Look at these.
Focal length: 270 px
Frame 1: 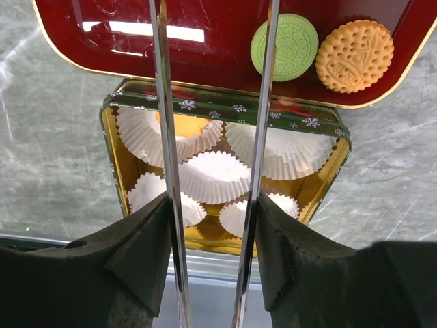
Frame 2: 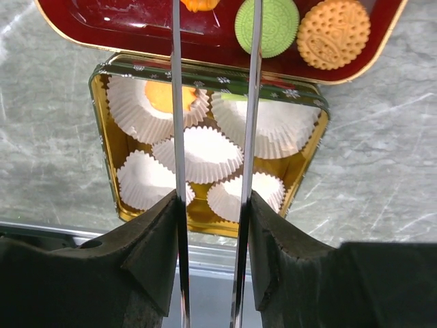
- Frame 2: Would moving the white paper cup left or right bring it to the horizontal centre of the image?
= right
